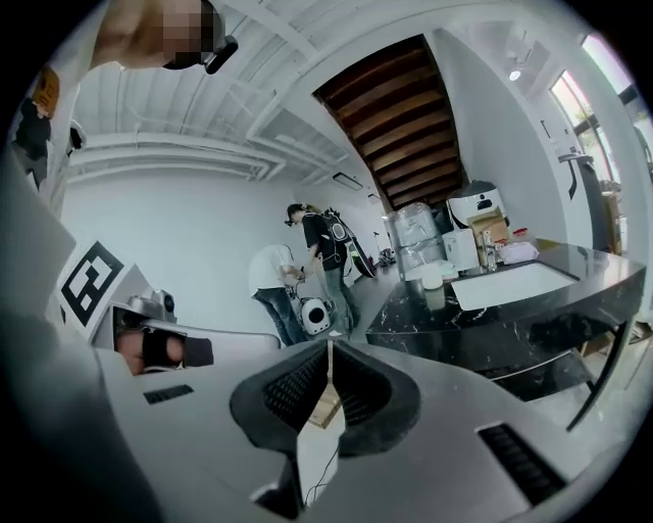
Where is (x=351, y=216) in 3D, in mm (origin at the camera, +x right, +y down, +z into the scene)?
(635, -1326, 4222)

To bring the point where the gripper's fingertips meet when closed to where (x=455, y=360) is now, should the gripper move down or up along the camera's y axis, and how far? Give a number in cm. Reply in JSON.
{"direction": "down", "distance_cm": 21.1}

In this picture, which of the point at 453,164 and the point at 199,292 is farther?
the point at 453,164

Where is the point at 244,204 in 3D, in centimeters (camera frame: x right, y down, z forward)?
(-115.0, -79.3, 187.6)

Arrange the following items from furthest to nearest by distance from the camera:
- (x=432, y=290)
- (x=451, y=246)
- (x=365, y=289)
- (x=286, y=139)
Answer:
(x=365, y=289)
(x=286, y=139)
(x=451, y=246)
(x=432, y=290)

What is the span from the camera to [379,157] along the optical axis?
6.266 feet

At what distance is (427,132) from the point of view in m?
1.43

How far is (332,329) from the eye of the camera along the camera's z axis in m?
1.72

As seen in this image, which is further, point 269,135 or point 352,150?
point 352,150

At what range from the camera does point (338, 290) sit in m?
1.63

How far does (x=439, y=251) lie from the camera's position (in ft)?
4.90

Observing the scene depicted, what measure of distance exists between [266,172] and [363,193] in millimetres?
3861

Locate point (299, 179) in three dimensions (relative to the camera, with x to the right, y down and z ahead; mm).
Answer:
(-587, -1671, 2830)

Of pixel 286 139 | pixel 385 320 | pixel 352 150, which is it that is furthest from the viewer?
pixel 352 150

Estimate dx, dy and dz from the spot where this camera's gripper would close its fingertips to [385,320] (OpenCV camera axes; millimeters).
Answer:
(200, 143, 389)

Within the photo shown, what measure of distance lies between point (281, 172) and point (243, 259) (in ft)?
5.82

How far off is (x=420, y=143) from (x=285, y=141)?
176.2cm

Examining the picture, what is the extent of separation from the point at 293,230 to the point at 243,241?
0.89m

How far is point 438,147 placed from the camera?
1.58 meters

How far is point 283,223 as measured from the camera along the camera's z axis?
2351 mm

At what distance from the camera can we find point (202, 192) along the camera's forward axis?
145.3 cm

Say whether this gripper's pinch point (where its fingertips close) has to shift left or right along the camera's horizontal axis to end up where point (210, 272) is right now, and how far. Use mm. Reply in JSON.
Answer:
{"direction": "left", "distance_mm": 1268}

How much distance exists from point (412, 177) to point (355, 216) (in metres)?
2.37

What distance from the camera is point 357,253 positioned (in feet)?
5.00

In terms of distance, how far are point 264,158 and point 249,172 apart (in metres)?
0.33

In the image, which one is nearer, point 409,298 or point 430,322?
point 430,322

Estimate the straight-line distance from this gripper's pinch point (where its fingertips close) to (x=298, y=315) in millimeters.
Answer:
1865
